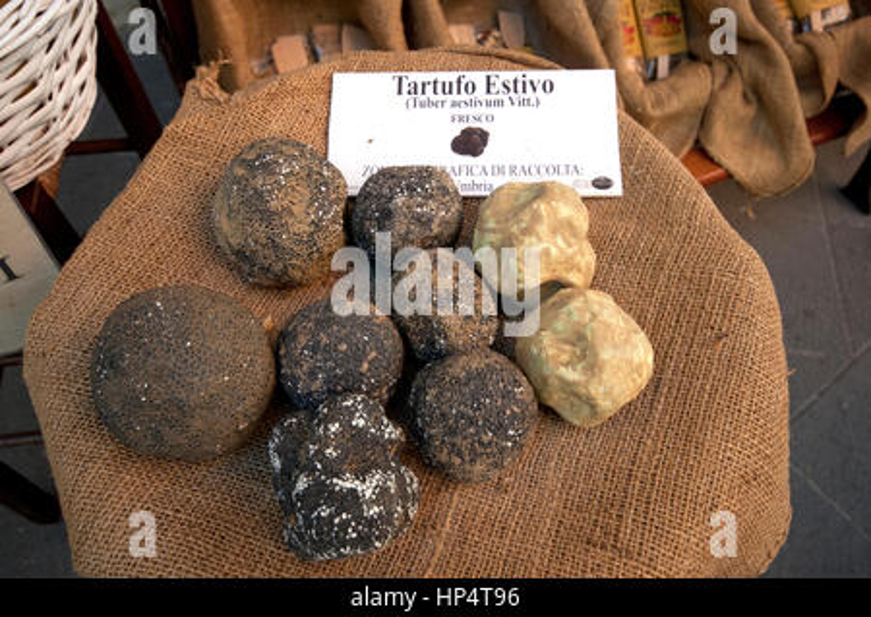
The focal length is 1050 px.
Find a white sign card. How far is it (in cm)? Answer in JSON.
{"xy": [479, 128], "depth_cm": 59.4}
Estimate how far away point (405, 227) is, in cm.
52.5
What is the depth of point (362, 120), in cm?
59.4
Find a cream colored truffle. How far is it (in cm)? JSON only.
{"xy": [585, 356], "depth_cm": 49.8}
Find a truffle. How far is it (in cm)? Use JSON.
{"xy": [180, 372], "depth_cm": 46.7}
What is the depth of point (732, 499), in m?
0.490
